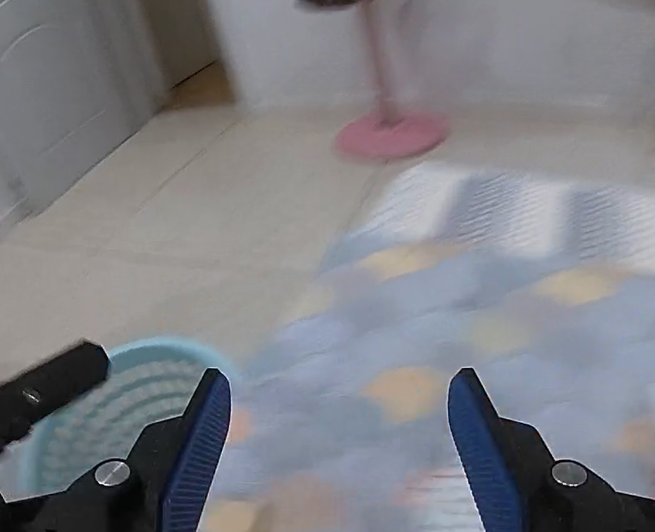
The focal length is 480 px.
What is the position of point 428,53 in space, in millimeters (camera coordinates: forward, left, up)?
(1511, -343, 734)

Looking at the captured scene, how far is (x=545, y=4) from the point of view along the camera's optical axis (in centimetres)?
123.0

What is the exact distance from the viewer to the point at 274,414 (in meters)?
0.326

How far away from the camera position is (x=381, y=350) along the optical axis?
1.148ft

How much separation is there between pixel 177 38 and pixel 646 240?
9.959 feet

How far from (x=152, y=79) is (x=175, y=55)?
481 millimetres

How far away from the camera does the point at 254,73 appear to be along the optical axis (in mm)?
1833

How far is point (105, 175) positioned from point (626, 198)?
197.3cm

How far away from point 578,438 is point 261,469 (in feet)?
0.678

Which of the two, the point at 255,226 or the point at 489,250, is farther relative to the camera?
the point at 255,226

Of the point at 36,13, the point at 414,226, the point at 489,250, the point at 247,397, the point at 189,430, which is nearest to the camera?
the point at 189,430

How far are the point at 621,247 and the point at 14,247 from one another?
6.395 ft

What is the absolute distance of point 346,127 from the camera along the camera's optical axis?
162.2 centimetres

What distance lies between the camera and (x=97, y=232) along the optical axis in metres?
1.499

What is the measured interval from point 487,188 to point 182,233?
40.94 inches

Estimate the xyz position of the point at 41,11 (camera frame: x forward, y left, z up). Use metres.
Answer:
(1.612, 1.278, 1.122)

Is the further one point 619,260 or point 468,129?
point 468,129

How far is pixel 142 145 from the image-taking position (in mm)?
2083

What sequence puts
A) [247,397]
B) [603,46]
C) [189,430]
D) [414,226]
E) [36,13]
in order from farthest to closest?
1. [36,13]
2. [603,46]
3. [414,226]
4. [247,397]
5. [189,430]

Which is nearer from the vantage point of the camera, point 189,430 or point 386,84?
point 189,430

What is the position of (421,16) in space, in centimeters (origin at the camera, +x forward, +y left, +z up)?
(143.1, -30.9, 84.0)

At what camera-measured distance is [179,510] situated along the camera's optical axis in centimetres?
7.9

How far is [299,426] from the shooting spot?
0.314 metres
